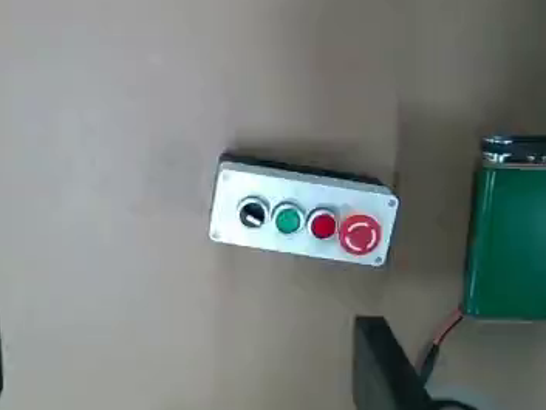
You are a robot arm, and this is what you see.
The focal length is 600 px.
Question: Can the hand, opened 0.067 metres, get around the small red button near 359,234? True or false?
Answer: true

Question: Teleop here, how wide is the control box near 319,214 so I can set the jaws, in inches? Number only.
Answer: 3.3

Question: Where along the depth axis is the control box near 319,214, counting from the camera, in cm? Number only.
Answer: 56.0

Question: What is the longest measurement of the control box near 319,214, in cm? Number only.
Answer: 16.9

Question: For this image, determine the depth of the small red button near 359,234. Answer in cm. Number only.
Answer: 55.4

